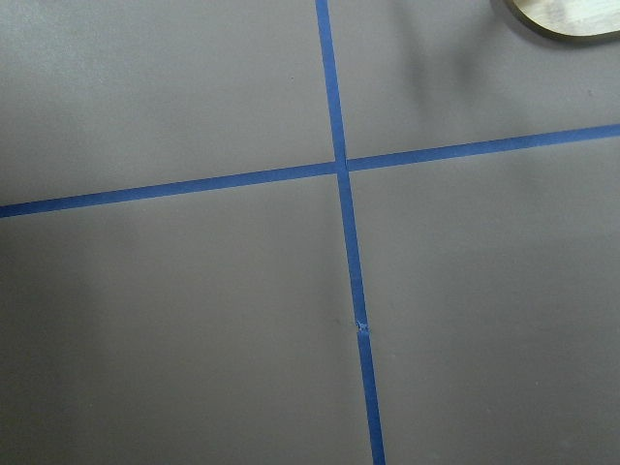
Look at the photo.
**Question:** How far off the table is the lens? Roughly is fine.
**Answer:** The camera is at 37 centimeters.

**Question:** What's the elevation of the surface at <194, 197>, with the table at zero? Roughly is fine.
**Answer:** Its height is 0 centimeters.

